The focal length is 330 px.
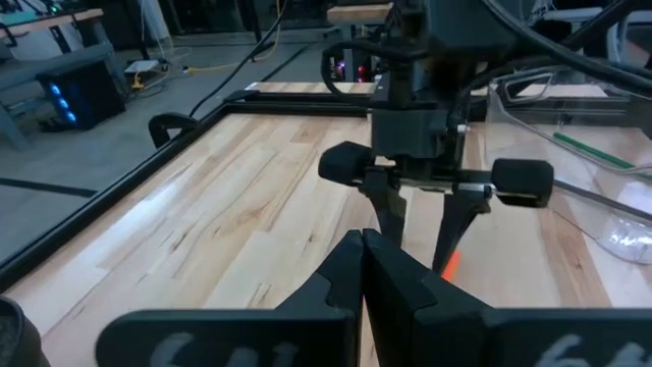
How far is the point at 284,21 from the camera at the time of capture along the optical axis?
4.784 m

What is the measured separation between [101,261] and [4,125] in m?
3.229

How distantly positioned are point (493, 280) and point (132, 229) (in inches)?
16.64

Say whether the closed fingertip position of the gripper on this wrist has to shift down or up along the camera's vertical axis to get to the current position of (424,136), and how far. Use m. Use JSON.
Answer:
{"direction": "up", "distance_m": 0.053}

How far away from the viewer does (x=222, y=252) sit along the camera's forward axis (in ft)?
1.225

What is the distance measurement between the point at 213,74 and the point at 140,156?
6.297ft

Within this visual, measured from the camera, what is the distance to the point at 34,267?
1.238 feet

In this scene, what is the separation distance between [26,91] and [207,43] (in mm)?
2695

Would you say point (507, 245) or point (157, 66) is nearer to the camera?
point (507, 245)

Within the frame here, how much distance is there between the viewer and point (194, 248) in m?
0.382

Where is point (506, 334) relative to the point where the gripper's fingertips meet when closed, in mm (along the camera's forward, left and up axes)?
(-74, -9, 3)

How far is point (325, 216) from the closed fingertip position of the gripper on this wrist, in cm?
29.8

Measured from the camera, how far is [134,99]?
3.437m

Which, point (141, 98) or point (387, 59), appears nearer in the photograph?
point (387, 59)

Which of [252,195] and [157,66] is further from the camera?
[157,66]

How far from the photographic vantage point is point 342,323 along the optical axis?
0.035 metres

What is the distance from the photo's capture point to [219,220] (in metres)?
0.420

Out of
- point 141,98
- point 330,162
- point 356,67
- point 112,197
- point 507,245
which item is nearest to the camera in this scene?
point 330,162

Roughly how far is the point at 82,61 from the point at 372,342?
3.546 metres

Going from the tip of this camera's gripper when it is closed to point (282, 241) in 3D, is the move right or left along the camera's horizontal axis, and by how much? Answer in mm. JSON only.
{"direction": "left", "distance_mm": 63}

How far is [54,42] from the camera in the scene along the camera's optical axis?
117.55 inches

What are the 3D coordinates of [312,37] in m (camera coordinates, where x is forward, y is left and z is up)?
(4.695, 0.243, 2.128)

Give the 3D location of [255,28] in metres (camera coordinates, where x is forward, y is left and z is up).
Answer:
(4.603, 1.038, 2.218)

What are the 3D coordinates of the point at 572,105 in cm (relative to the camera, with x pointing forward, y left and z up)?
(53.8, -40.0, 13.3)

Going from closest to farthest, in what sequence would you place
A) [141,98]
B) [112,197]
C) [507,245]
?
[507,245] → [112,197] → [141,98]

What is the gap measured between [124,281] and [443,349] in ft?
1.284

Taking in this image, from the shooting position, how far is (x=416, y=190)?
432 mm
